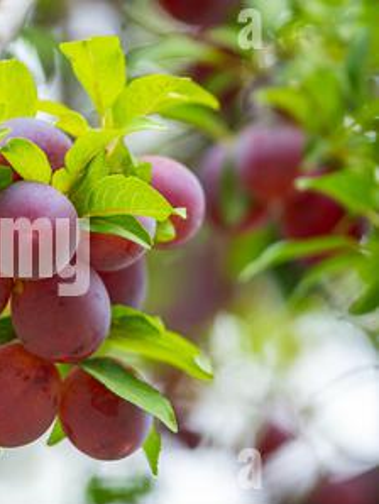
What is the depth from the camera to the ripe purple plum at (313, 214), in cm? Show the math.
Edge pixels: (282, 215), (346, 214)
True span across the line of sight ≈ 3.1 cm
Span in pixels = √((346 − 282)² + (215 − 214)²) = 64 px
Focal length ≈ 2220 px
Distance = focal length × true span ÷ span in pixels = 2220 × 3.1 ÷ 64 = 107.5 cm
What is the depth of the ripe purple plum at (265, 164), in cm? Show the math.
Edge pixels: (271, 124), (270, 203)
True span across the line of sight ≈ 3.9 cm
Span in pixels = √((271 − 270)² + (203 − 124)²) = 79 px
Distance = focal length × true span ÷ span in pixels = 2220 × 3.9 ÷ 79 = 109.6 cm
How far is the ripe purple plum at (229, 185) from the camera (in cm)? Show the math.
Edge pixels: (207, 151), (253, 227)
True span across the line of sight ≈ 4.5 cm
Span in pixels = √((253 − 207)² + (227 − 151)²) = 89 px
Distance = focal length × true span ÷ span in pixels = 2220 × 4.5 ÷ 89 = 112.2 cm
